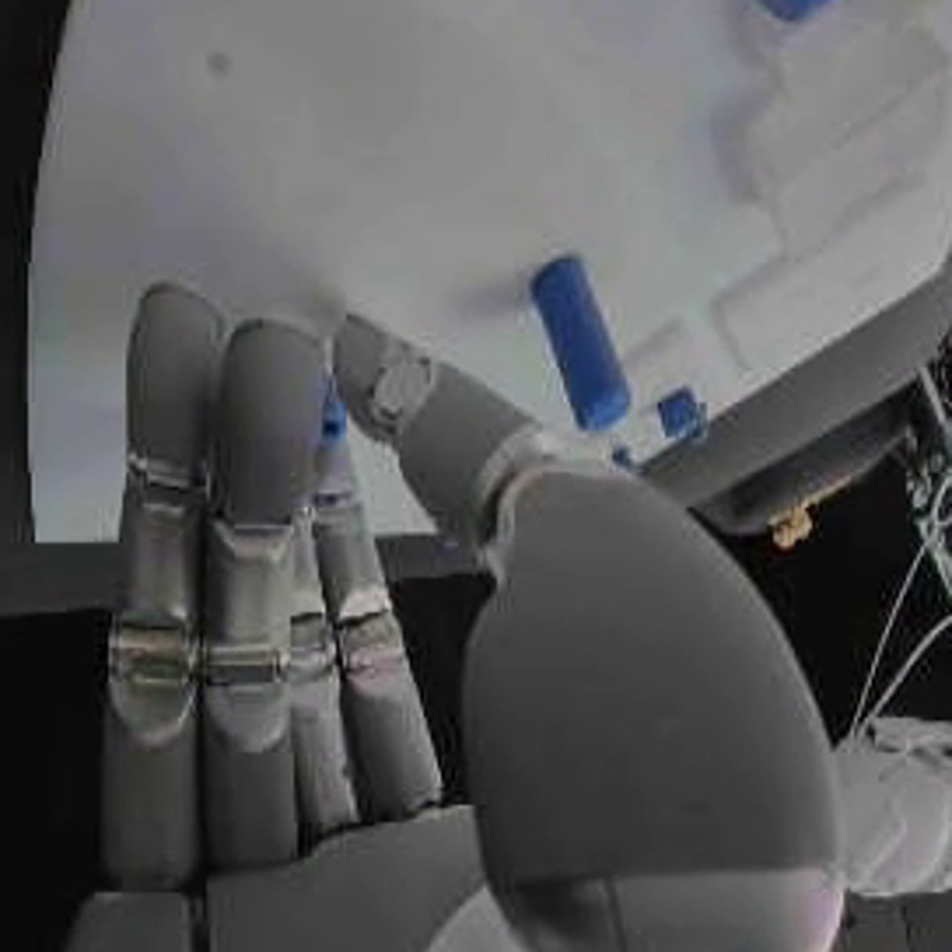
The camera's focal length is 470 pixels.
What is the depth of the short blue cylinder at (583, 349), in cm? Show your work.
Physical size ≈ 4.3 cm
Edges: (553, 259), (609, 425)
Size in the image = √((609 − 553)² + (425 − 259)²) = 175 px
Depth = focal length × physical size ÷ size in the image = 470 × 4.3 ÷ 175 = 11.5 cm
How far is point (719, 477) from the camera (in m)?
0.567
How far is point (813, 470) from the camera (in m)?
1.098
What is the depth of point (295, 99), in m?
0.074
